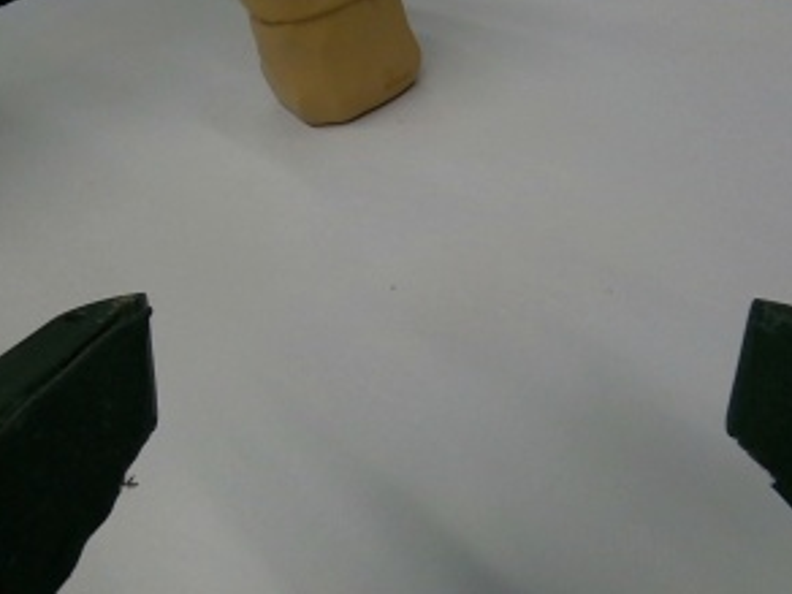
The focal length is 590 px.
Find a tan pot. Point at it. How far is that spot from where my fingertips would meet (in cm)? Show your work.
Where the fingertips would meet: at (428, 302), depth ≈ 11.2 cm
Tan pot: at (340, 55), depth ≈ 28.1 cm
Forward = object depth - fingertip depth = 28.1 - 11.2 = 16.9 cm
Right of the fingertips ≈ -2.8 cm
Down from the fingertips ≈ -10.8 cm
Total distance = sqrt(forward^2 + right^2 + down^2) = sqrt(16.9^2 + (-2.8)^2 + (-10.8)^2) = 20.3 cm
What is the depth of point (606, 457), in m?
0.17
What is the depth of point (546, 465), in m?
0.17
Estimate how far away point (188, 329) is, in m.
0.23
